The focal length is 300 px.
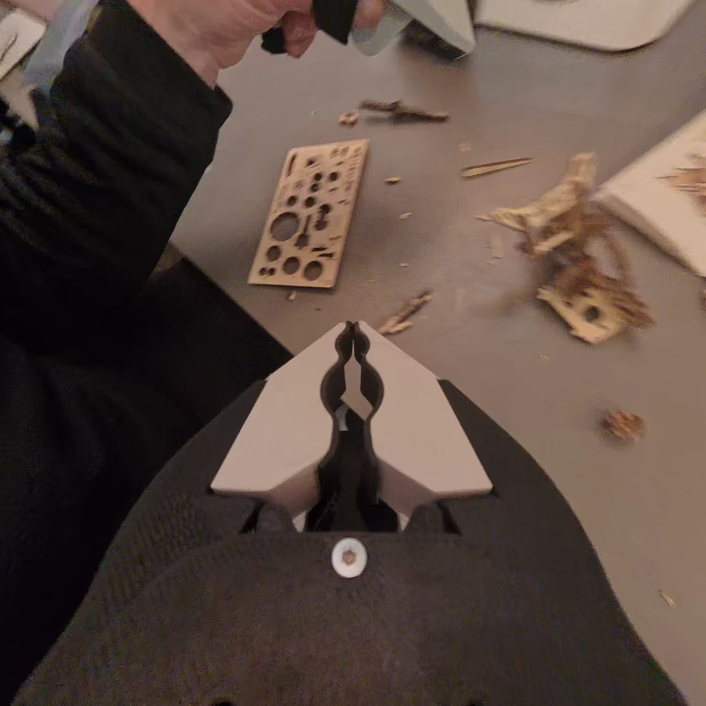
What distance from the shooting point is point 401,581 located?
4.7cm

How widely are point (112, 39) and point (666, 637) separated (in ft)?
1.503

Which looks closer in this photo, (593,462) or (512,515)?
(512,515)

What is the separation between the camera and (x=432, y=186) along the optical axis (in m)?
0.272

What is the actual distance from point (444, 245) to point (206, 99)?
0.205m

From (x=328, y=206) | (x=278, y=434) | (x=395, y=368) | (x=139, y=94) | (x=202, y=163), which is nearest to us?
(x=278, y=434)

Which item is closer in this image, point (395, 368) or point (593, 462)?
point (395, 368)

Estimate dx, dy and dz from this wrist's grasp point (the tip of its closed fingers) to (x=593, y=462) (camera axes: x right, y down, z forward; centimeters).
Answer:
(14.9, 8.3, 3.2)

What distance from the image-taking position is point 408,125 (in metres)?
0.300

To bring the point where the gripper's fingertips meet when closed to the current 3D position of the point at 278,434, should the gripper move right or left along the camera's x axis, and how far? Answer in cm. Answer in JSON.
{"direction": "left", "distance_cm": 2.0}

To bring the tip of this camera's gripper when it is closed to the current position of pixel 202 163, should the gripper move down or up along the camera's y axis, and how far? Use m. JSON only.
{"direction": "up", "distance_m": 0.136}

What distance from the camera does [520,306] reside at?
0.729 ft

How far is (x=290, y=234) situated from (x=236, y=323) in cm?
10.5

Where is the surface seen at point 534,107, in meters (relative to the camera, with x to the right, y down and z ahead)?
(0.164, -0.223, 0.268)

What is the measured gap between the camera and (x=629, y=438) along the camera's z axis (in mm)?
183

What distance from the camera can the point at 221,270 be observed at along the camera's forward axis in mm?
307

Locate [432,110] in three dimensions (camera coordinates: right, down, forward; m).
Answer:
(0.080, -0.243, 0.297)

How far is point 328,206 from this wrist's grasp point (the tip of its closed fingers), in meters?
0.198

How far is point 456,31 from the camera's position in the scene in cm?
17.8

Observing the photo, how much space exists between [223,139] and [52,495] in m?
0.400

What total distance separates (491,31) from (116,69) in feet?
1.156

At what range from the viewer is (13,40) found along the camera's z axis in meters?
0.613

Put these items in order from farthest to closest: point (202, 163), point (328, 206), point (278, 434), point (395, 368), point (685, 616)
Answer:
point (328, 206) > point (202, 163) > point (685, 616) > point (395, 368) > point (278, 434)

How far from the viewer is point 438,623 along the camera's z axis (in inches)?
1.67

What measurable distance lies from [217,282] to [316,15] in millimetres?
216

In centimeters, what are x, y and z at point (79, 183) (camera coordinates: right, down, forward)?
(-19.5, -12.1, 21.1)
